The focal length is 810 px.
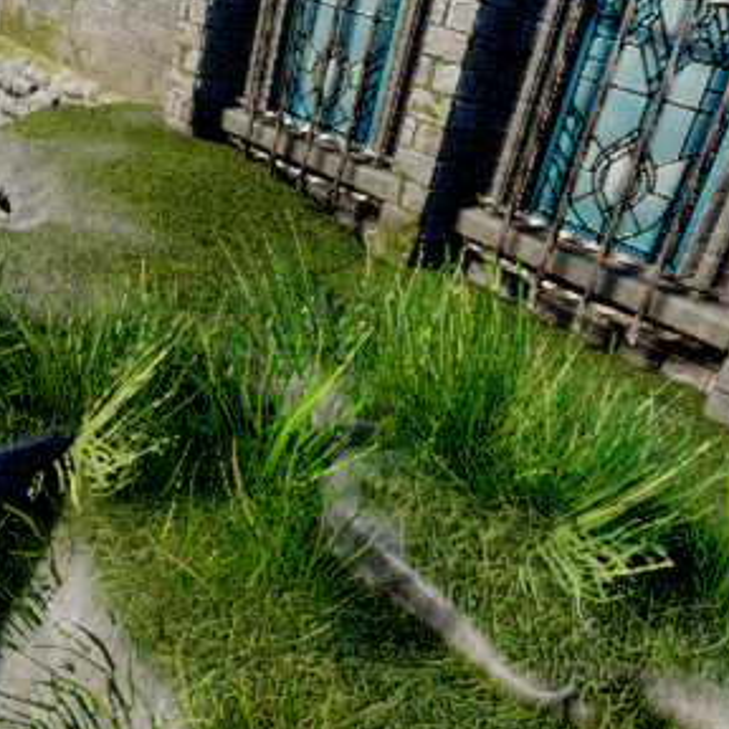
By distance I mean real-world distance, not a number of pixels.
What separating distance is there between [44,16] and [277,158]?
14.6 ft

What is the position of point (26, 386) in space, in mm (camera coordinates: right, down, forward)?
(-1544, 88, 3686)

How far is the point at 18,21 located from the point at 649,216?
8.75 m

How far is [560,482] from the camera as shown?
11.8 feet

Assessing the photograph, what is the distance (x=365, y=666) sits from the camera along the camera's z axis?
298 cm

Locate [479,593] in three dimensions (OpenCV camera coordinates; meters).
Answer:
(0.45, 0.89, 3.26)

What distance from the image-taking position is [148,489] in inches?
139

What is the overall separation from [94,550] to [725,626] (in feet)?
8.43

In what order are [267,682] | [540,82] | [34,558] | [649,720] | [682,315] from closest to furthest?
1. [267,682]
2. [649,720]
3. [34,558]
4. [682,315]
5. [540,82]

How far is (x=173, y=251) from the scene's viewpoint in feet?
17.8

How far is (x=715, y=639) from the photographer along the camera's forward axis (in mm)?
3363

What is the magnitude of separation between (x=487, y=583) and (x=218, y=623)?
1.06 meters

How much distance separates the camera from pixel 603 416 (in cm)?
324

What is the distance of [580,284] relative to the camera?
244 inches

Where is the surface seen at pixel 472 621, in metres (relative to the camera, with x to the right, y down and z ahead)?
(0.41, 0.97, 3.18)

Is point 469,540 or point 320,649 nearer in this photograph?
point 320,649

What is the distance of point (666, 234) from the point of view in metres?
5.97

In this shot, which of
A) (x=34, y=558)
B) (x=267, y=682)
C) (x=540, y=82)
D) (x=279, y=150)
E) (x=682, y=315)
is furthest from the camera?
(x=279, y=150)

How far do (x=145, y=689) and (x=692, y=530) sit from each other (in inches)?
89.3

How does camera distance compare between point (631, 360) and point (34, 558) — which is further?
point (631, 360)

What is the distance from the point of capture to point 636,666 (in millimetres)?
3217

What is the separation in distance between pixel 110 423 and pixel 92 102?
22.7 feet

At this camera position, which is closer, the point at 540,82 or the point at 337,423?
the point at 337,423
